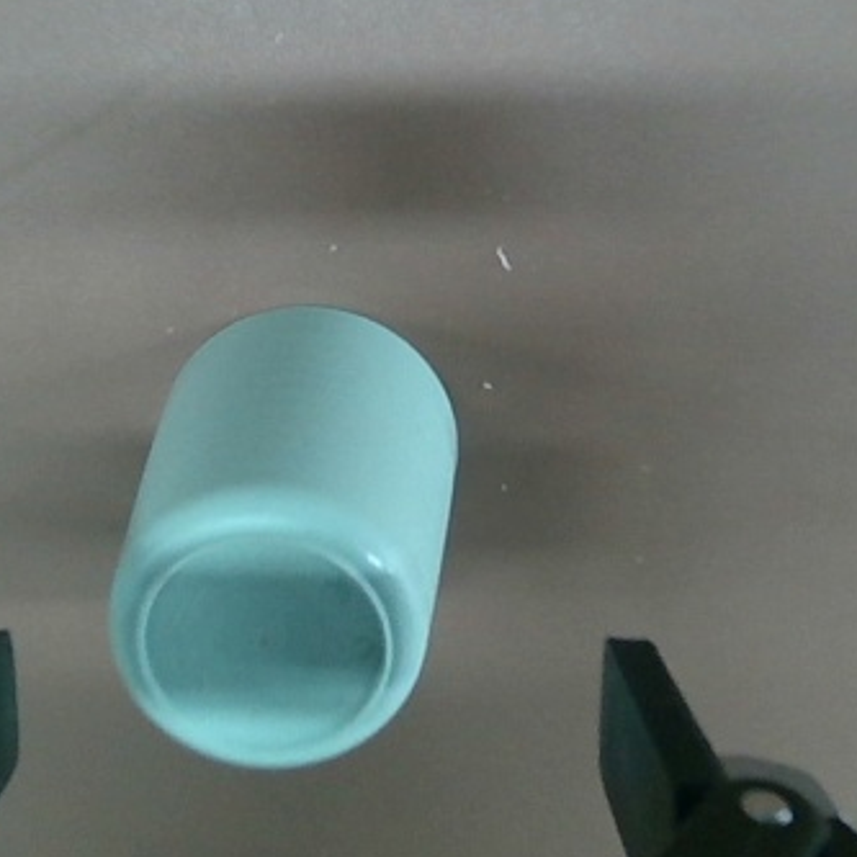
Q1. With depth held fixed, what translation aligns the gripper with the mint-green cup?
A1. left: 0.009 meters, then up: 0.007 meters

